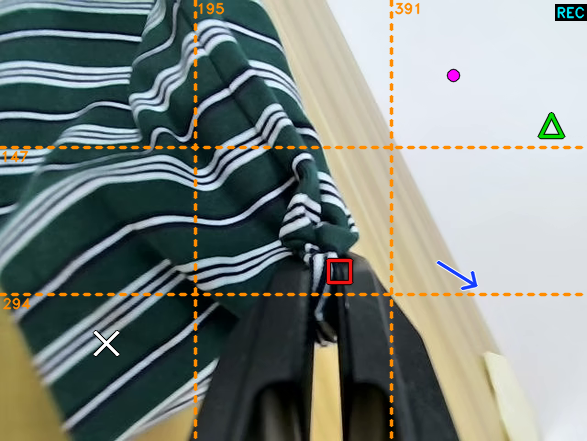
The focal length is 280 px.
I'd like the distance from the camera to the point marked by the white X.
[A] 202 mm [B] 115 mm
B

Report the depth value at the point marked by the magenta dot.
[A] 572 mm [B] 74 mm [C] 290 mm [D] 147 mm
A

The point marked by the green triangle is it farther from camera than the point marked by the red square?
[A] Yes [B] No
A

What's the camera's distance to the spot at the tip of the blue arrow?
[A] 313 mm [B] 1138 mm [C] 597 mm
C

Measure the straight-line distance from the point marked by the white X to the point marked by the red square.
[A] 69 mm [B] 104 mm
B

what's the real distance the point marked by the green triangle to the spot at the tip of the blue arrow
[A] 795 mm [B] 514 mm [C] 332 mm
C

